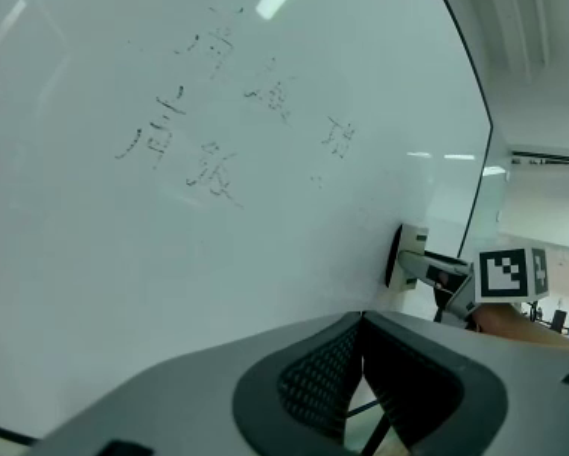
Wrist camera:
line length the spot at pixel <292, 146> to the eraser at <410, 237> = 0.225 meters
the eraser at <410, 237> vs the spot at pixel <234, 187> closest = the spot at pixel <234, 187>
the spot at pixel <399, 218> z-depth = 0.323 meters
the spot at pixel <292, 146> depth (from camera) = 0.211 meters
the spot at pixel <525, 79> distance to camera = 1.015 meters
